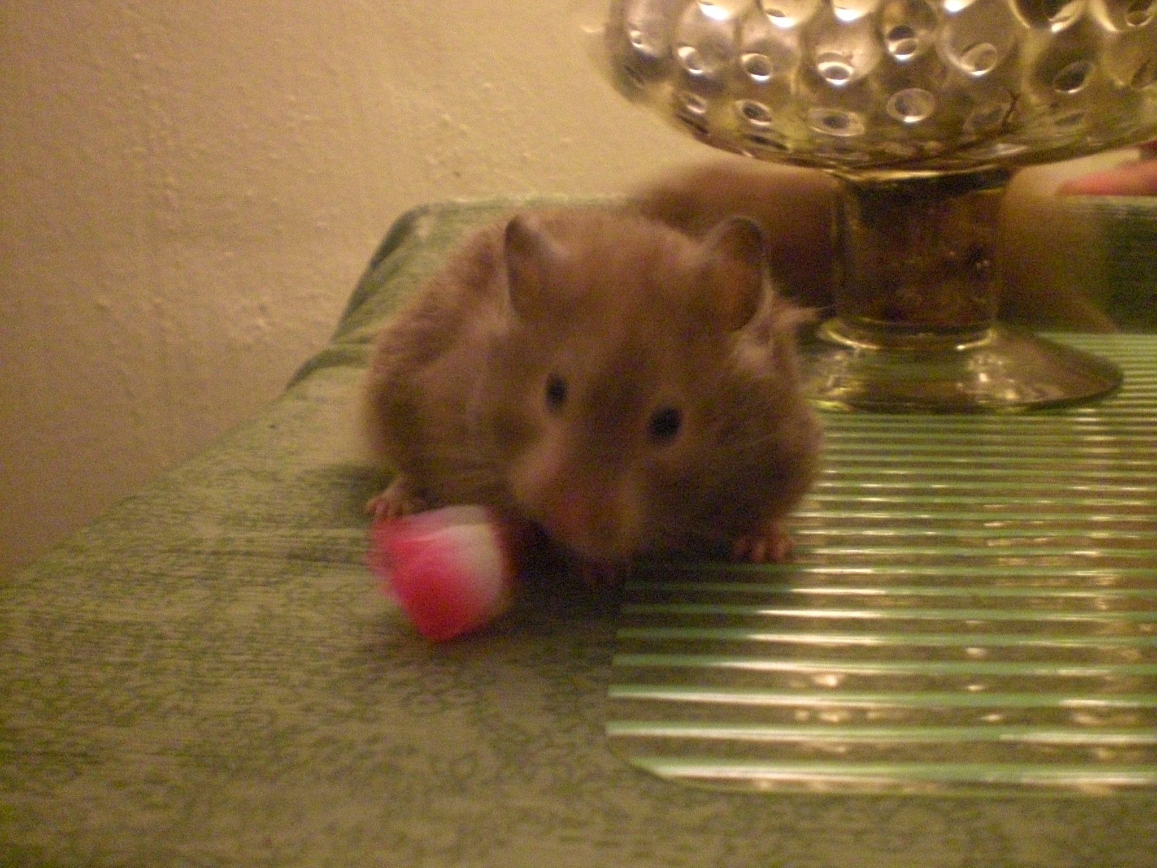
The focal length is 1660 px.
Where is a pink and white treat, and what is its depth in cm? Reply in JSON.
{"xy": [447, 567], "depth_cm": 25.8}
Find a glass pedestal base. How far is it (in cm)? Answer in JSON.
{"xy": [950, 373], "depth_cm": 36.3}
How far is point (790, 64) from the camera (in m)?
0.328
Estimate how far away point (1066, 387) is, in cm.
36.0
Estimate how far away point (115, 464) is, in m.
0.539
